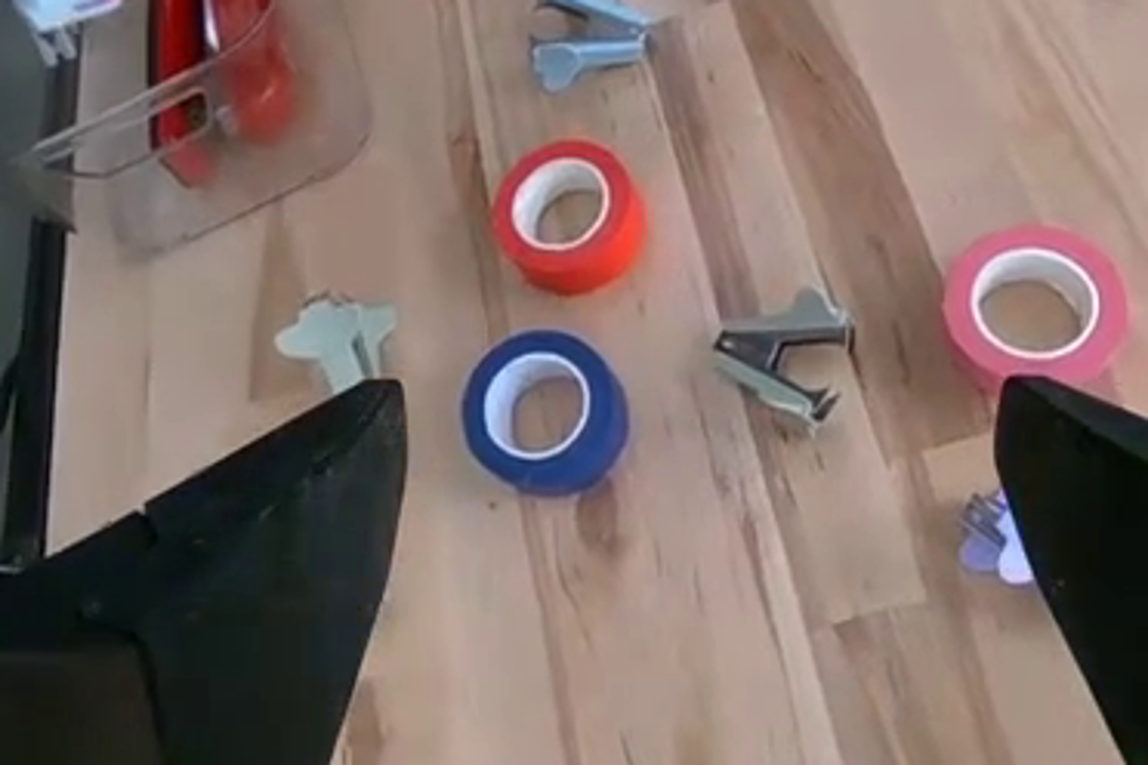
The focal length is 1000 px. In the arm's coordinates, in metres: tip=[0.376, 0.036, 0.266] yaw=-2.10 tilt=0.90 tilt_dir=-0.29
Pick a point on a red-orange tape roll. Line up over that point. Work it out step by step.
Red-orange tape roll: pixel (566, 168)
Spot straight below the gripper: (887, 674)
Error right in the image ≈ -0.109 m
Error up in the image ≈ 0.203 m
Image right, in the arm's axes = (cos(yaw), sin(yaw)) = (cos(-2.10), sin(-2.10)) = (-0.505, -0.863)
Image up, in the arm's axes = (-sin(yaw), cos(yaw)) = (0.863, -0.505)
Move = error right × image right + error up × image up = -0.109 × (-0.505, -0.863) + 0.203 × (0.863, -0.505) = (0.230, -0.008) m
Goal = tip + move = (0.376, 0.036) + (0.230, -0.008) = (0.606, 0.028) m
Length of the move = √(0.230² + (-0.008)²) = 0.230 m
Lined up already (within 0.02 m)? 0.230 ≥ 0.02, so no
